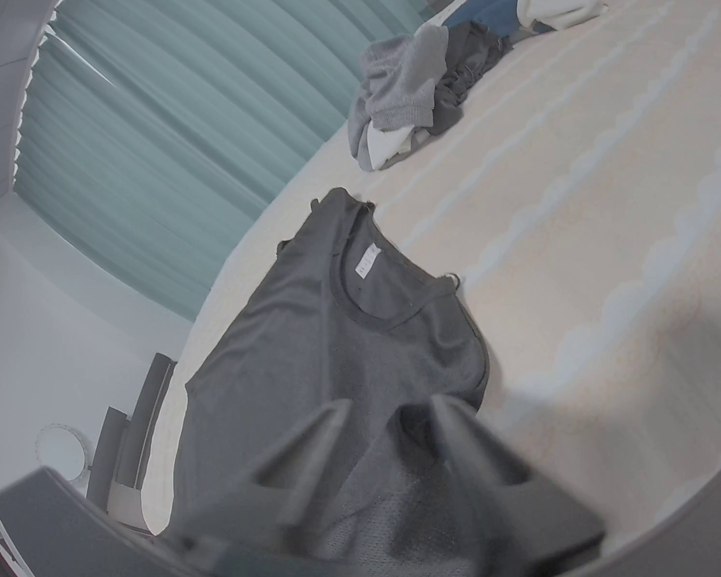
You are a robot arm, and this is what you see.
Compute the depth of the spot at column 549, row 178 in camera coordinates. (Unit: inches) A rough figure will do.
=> Close to 5in.
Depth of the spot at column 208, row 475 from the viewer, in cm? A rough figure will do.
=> That's 27cm.
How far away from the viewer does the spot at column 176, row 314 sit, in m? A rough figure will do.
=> Close to 2.26m.
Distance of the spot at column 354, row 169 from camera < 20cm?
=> No.
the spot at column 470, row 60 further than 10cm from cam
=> Yes.
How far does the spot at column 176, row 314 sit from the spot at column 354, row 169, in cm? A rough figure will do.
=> Estimated: 265cm.
